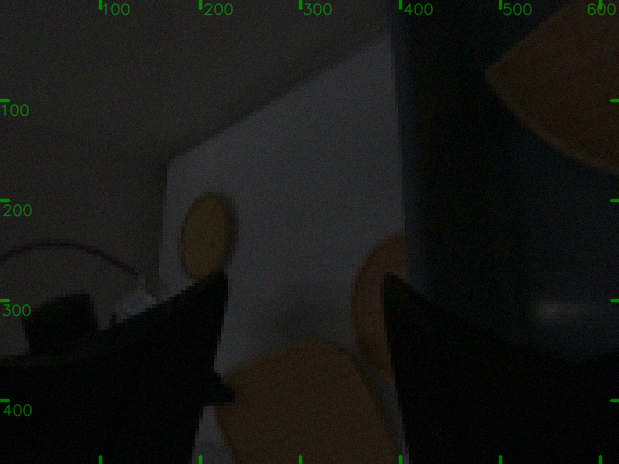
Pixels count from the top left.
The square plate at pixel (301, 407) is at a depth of 45.6 cm.
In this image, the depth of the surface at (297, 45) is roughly 56.5 cm.
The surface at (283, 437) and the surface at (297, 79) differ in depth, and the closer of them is the surface at (283, 437).
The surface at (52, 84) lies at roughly 64.9 cm from the camera.
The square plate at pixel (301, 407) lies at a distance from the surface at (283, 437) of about 4.3 cm.
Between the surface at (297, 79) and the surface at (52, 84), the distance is 42.4 cm.
